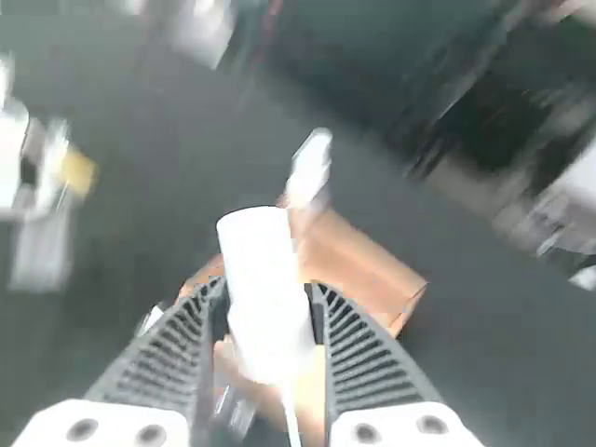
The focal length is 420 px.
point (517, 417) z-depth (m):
0.355
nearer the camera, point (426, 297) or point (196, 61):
point (426, 297)
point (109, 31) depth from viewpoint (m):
0.608
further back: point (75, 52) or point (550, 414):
point (75, 52)
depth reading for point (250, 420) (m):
0.324
